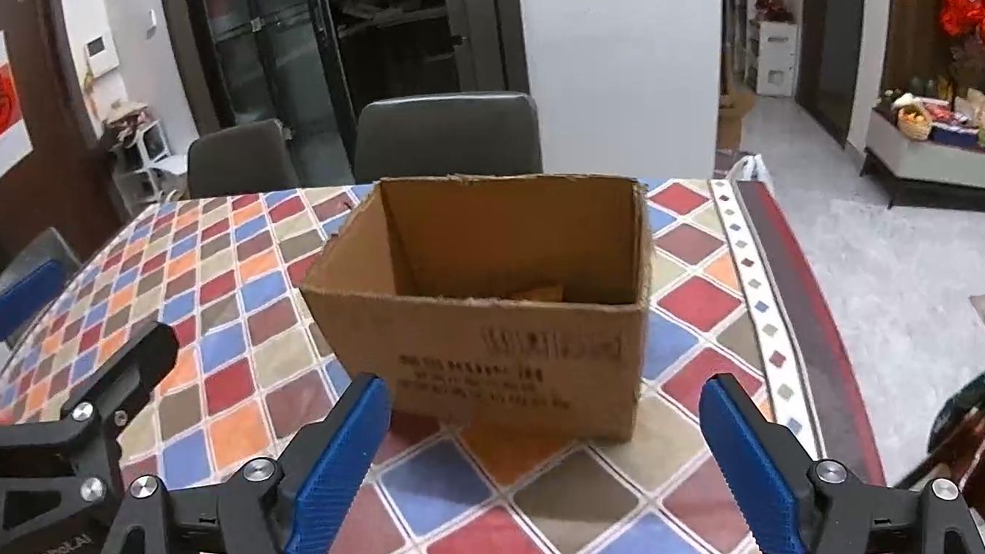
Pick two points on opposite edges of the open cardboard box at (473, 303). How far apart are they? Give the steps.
Real span ≈ 20.8 cm
Edges: (465, 427), (482, 175)
Apparent span = sqrt((482 - 465)^2 + (427 - 175)^2) = 253 px
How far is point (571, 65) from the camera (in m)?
1.30
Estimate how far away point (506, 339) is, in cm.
26.5
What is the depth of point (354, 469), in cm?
8.7
